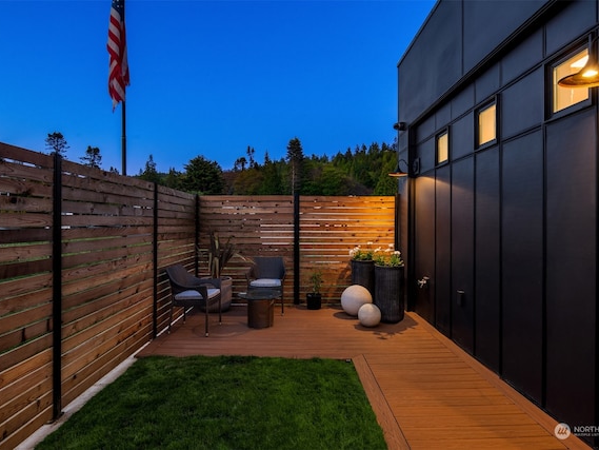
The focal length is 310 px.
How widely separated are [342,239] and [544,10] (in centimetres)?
441

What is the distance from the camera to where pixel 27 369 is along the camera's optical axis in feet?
7.33

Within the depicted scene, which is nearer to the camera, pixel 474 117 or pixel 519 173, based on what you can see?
pixel 519 173

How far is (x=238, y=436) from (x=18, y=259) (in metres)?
1.98

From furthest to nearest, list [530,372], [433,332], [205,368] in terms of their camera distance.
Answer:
[433,332] → [205,368] → [530,372]

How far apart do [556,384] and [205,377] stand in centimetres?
309

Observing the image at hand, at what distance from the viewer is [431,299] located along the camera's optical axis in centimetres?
507

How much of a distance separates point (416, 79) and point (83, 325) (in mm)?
6045

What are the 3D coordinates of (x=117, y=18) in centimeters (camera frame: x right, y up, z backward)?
(-255, 288, -437)

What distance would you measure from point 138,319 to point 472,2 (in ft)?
18.6

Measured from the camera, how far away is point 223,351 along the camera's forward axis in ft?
12.9

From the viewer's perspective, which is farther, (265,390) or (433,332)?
(433,332)

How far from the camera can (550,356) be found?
8.65ft

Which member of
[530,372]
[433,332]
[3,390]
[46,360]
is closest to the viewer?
[3,390]

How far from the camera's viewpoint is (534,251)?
2.82 meters

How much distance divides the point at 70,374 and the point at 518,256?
13.8ft

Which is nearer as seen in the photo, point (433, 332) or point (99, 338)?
point (99, 338)

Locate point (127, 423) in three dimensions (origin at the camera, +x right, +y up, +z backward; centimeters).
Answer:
(-132, -153, -241)

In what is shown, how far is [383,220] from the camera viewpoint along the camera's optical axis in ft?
20.9

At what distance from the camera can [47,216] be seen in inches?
95.8

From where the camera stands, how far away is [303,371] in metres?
3.35

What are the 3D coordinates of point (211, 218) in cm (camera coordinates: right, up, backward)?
(-175, 12, -622)

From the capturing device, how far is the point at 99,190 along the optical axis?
10.2ft
